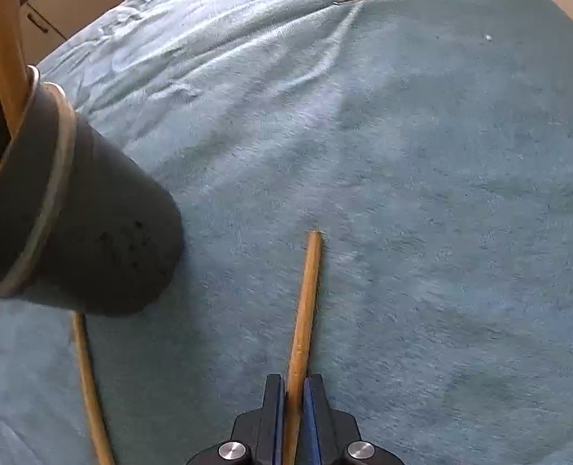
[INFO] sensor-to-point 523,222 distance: 12 centimetres.
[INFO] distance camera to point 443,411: 10 centimetres.
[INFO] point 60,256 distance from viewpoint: 9 centimetres.
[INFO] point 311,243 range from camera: 14 centimetres.
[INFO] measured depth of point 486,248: 12 centimetres.
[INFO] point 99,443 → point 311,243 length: 15 centimetres.
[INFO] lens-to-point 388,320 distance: 12 centimetres.
